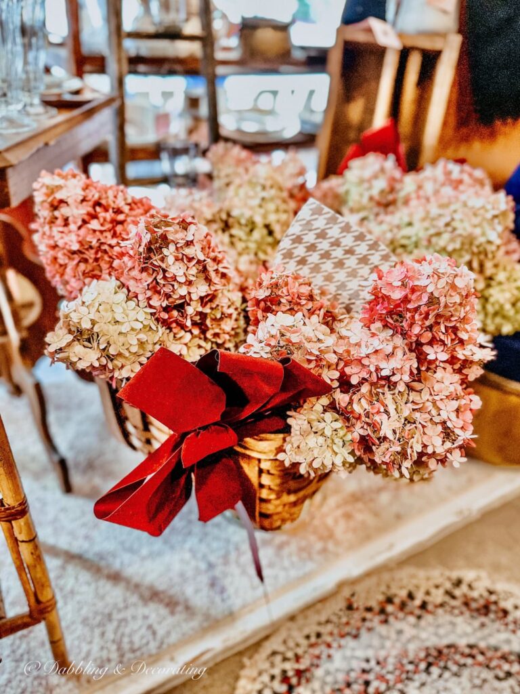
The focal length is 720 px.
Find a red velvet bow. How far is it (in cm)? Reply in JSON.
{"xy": [202, 431], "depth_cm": 78.5}
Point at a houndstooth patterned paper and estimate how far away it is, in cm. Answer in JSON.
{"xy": [332, 253], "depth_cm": 92.3}
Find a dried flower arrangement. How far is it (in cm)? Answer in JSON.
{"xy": [286, 324], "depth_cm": 78.8}
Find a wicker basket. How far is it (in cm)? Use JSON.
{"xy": [249, 453], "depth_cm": 83.3}
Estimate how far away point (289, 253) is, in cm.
92.4
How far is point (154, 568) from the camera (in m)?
1.066
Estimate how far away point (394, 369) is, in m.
0.770
